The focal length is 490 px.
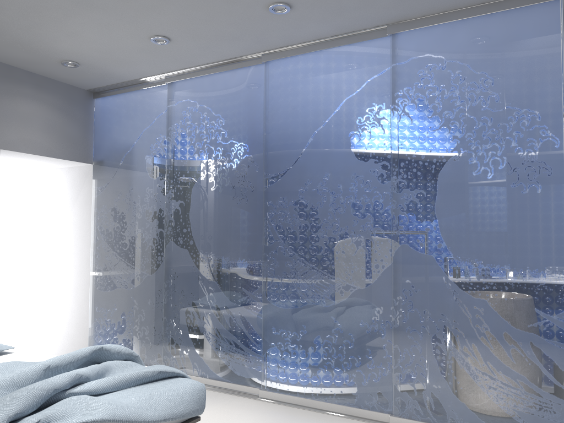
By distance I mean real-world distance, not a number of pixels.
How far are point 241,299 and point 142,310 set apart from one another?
1150mm

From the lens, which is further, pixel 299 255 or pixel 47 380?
pixel 299 255

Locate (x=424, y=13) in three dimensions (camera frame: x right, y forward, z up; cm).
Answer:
(95, 324, 131)

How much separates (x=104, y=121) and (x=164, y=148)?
0.88 meters

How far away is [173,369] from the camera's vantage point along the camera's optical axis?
110 inches

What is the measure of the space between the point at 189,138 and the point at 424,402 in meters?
2.82

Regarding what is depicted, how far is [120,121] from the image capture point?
4829 mm

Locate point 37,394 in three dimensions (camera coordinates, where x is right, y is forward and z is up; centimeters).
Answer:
(-108, 215, -80)

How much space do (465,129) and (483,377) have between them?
1.55m

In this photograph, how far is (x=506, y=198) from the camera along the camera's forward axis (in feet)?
9.77

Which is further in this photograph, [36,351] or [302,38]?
[36,351]

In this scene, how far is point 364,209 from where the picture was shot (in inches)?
136

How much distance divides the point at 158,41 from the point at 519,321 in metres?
3.17

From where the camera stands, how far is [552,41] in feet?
9.51

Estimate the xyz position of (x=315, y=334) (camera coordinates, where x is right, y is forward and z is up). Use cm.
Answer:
(25, 360, -90)

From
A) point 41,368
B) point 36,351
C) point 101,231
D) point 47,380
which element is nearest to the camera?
point 47,380

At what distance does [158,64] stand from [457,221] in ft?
9.16

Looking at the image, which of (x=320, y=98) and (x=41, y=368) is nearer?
(x=41, y=368)

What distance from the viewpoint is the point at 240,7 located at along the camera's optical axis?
318cm

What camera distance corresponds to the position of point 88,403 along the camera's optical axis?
2.21 m

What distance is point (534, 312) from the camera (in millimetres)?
2876

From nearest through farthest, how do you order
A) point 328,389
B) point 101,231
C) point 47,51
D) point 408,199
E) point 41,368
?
1. point 41,368
2. point 408,199
3. point 328,389
4. point 47,51
5. point 101,231

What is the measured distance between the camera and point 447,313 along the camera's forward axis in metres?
3.12
